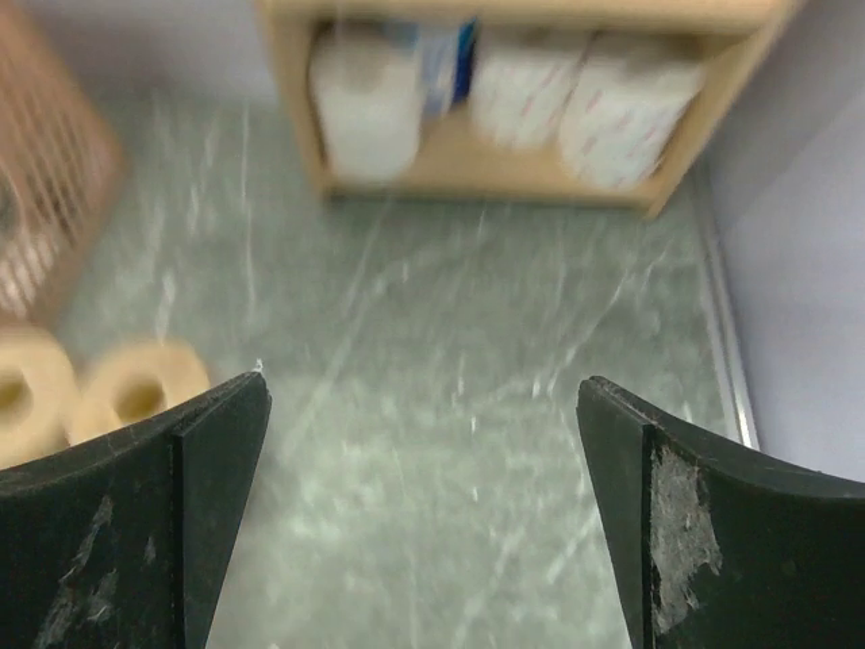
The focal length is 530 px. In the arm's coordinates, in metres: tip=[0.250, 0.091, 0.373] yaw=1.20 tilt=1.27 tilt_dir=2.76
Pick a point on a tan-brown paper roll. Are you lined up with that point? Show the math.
Tan-brown paper roll: pixel (142, 379)
Where the gripper would land if it went straight down: (423, 490)
Error right in the picture ≈ -0.234 m
Error up in the picture ≈ 0.077 m
Picture right, in the arm's axes = (cos(yaw), sin(yaw)) = (cos(1.20), sin(1.20)) = (0.362, 0.932)
Picture up, in the arm's axes = (-sin(yaw), cos(yaw)) = (-0.932, 0.362)
Move = error right × picture right + error up × picture up = -0.234 × (0.362, 0.932) + 0.077 × (-0.932, 0.362) = (-0.156, -0.190) m
New position = tip + move = (0.250, 0.091) + (-0.156, -0.190) = (0.094, -0.099) m
Length of the move = √((-0.156)² + (-0.190)²) = 0.246 m
Lined up (within 0.02 m)? 0.246 ≥ 0.02, so no
